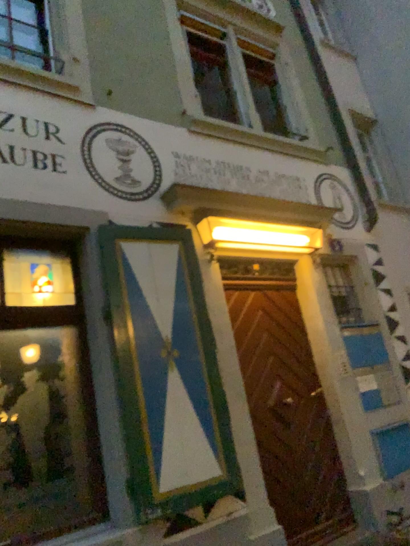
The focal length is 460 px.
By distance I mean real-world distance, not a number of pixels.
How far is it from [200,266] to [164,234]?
392 millimetres

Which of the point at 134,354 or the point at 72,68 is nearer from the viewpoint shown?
the point at 134,354

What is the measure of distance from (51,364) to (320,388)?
2.46 metres

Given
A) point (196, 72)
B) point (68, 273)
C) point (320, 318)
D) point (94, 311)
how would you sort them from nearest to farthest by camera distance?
point (94, 311) < point (68, 273) < point (320, 318) < point (196, 72)

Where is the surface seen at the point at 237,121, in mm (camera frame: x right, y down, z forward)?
(347, -1532, 4816)

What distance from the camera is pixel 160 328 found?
316 centimetres

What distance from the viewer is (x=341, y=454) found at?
4.01m

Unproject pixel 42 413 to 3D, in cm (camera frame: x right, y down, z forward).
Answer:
(-99, 90, 281)

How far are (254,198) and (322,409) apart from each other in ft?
6.59

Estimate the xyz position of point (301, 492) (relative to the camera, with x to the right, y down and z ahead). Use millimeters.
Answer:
(779, 1812, 3680)

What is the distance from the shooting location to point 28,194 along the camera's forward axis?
3031 mm

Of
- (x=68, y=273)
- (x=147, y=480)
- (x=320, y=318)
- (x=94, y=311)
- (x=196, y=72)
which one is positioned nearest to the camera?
(x=147, y=480)

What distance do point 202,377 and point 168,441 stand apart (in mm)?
496

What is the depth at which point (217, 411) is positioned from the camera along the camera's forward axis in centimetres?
319

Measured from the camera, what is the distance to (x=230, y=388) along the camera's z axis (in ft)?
11.1

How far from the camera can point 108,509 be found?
282cm

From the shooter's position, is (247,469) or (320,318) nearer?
(247,469)

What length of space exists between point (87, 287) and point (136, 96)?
1.80 metres

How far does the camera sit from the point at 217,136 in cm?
437

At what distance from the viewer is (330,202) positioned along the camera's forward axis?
4.96 meters

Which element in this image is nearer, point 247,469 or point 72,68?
point 247,469

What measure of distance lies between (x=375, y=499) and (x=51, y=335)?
120 inches

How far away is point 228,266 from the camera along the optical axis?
4035 mm
